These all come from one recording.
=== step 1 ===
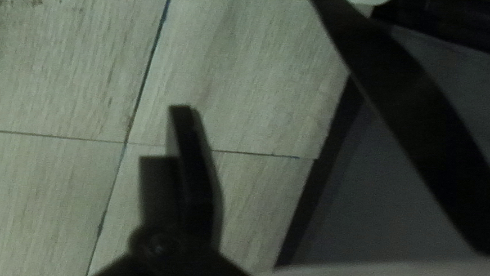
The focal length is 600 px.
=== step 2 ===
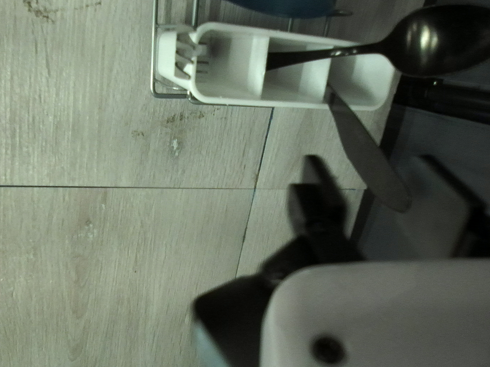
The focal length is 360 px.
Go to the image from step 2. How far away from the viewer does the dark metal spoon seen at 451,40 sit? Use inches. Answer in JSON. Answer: {"result_in": 8.1}
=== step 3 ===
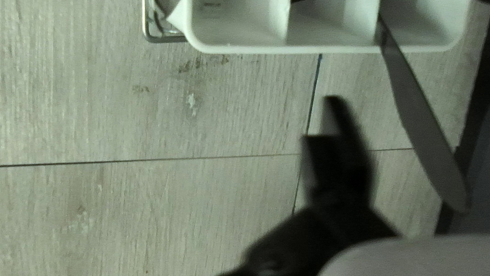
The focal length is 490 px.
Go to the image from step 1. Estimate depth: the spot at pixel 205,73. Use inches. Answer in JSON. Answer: {"result_in": 14.3}
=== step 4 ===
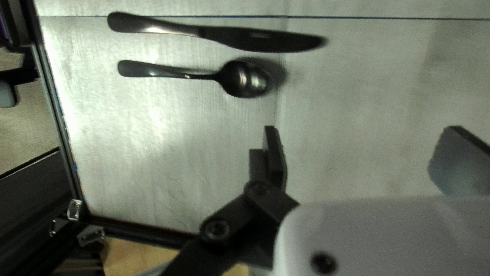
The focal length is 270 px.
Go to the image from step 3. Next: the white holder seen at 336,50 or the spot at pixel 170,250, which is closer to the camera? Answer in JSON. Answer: {"result": "white holder seen at 336,50"}
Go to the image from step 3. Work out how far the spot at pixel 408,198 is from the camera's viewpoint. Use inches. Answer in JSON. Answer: {"result_in": 17.5}
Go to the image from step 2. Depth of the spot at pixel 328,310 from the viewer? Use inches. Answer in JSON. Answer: {"result_in": 3.0}
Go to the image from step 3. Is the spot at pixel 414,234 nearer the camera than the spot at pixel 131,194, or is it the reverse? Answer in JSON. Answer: {"result": "spot at pixel 131,194"}
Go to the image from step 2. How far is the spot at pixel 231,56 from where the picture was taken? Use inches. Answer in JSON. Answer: {"result_in": 8.9}
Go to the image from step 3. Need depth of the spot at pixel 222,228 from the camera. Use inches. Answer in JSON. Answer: {"result_in": 14.9}
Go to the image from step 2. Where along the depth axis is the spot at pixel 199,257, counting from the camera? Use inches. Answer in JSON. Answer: {"result_in": 15.2}
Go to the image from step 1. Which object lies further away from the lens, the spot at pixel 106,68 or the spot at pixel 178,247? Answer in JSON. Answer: {"result": "spot at pixel 106,68"}
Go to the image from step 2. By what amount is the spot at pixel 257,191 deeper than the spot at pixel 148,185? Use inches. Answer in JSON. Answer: {"result_in": 2.4}
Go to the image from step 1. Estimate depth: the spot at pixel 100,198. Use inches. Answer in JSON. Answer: {"result_in": 14.0}
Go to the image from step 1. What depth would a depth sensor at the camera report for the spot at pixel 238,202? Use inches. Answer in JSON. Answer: {"result_in": 16.8}
